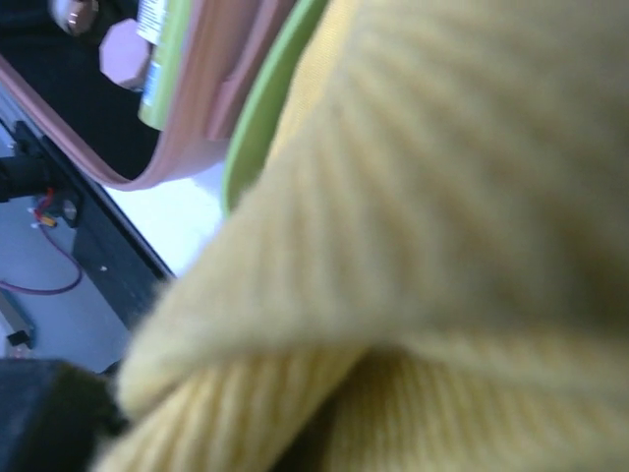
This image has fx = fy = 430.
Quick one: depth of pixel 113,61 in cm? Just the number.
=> 43.6
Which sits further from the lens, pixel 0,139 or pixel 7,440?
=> pixel 0,139
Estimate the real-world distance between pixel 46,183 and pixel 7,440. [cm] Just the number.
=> 73.8
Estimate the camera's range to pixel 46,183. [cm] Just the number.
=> 65.0
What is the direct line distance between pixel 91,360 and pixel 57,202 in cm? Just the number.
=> 28.5
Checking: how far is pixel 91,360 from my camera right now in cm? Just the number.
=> 74.6
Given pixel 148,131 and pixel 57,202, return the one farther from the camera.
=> pixel 57,202
